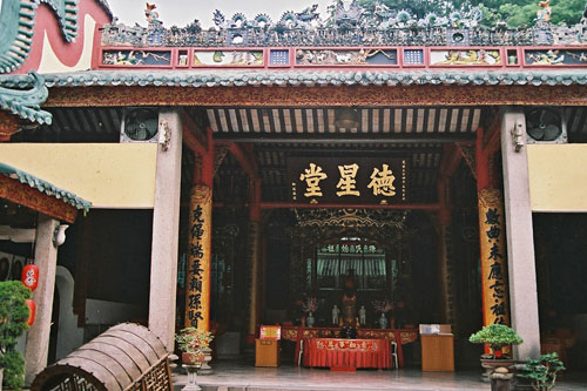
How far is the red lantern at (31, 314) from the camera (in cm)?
759.6
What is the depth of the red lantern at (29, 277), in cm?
785.2
